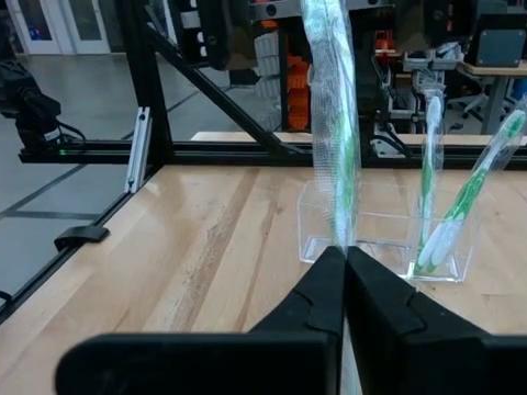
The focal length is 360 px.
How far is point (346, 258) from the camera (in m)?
0.095
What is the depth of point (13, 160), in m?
2.624
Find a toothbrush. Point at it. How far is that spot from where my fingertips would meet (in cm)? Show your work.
Where the fingertips would meet: at (341, 260), depth ≈ 10.9 cm
Toothbrush: at (438, 247), depth ≈ 36.3 cm
Ahead = object depth − fingertip depth = 36.3 − 10.9 = 25.4 cm
Right of the fingertips ≈ 12.4 cm
Down from the fingertips ≈ 3.0 cm
Distance = √(ahead² + right² + down²) = √(25.4² + 12.4² + 3.0²) = 28.4 cm
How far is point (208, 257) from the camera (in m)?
0.412
